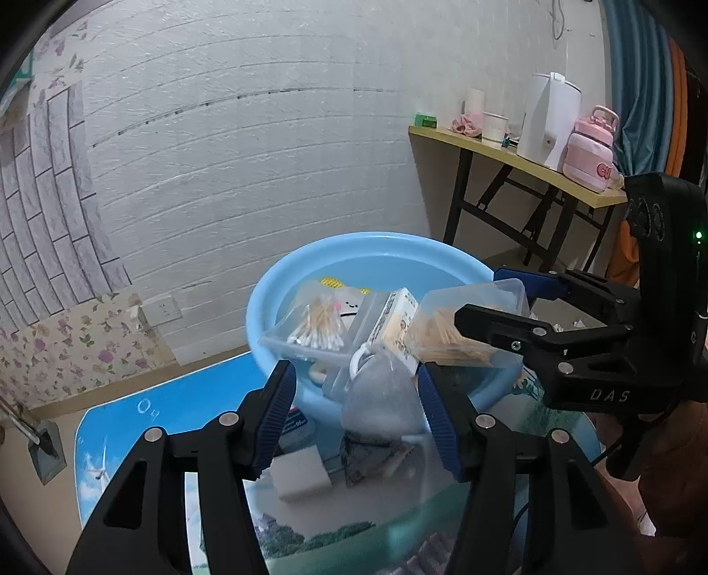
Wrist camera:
distance camera to the surface at column 454, row 410: 8.0 cm
camera-to-surface at column 277, row 78 distance: 46.7 cm
the surface at column 448, row 176 depth: 89.6 cm
the surface at column 277, row 78 ↔ the surface at column 177, row 231 distance: 45.7 cm
the surface at column 359, row 291 depth from viewpoint: 29.7 cm
the surface at column 264, row 151 z-depth: 57.6 cm
camera distance the surface at column 275, row 253 minus the surface at column 177, row 231: 19.2 cm
